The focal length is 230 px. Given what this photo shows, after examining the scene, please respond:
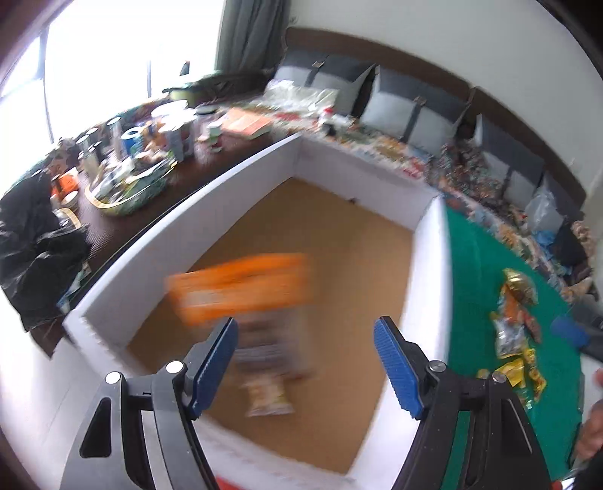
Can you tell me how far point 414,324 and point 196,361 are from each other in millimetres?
257

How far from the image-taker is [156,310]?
0.763 feet

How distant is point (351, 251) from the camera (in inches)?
14.21

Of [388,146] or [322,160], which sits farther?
[388,146]

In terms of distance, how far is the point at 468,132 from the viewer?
98.7cm

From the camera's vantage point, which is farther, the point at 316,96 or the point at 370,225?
the point at 316,96

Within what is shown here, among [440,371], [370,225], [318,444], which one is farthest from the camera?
[370,225]

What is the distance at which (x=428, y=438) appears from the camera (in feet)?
0.136

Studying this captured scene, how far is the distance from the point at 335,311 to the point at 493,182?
1.145 metres

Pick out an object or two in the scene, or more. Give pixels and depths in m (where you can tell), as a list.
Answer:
- long pale snack bar (268,394): 0.192 m
- basket (127,188): 0.410 m
- white box (426,274): 0.292 m
- green cloth (479,286): 0.385 m
- orange-and-clear snack bag (241,290)

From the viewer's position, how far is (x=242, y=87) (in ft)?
4.013

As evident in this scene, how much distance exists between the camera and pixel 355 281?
1.065 ft

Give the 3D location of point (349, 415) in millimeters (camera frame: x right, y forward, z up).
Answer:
(49, 202, -165)

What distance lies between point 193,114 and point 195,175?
0.285m

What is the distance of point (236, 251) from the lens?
1.042 feet

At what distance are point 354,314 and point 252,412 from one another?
0.174 m

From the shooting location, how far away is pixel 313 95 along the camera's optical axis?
3.571 feet

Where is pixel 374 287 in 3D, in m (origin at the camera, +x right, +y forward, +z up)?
(0.101, 0.323, -0.042)
